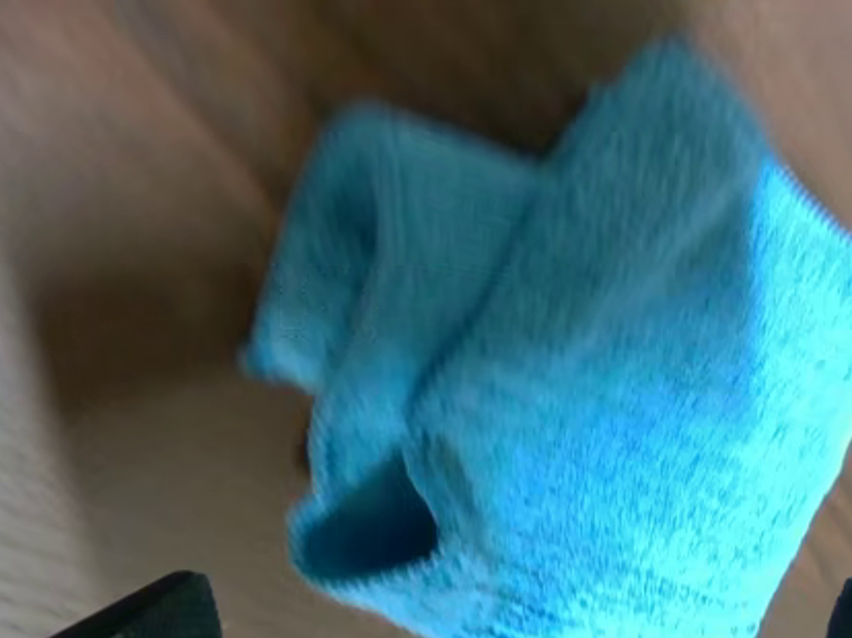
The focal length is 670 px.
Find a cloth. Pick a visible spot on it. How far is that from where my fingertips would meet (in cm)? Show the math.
Where the fingertips would meet: pixel (508, 608), depth: about 9.5 cm
Cloth: pixel (589, 332), depth: about 13.3 cm
Forward = object depth - fingertip depth = 13.3 - 9.5 = 3.8 cm
Right of the fingertips: about 1.6 cm
Down from the fingertips: about -4.2 cm
Total distance = sqrt(forward^2 + right^2 + down^2) = sqrt(3.8^2 + 1.6^2 + (-4.2)^2) = 5.9 cm
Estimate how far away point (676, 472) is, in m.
0.157
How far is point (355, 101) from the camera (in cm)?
13.5
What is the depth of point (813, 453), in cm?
17.9
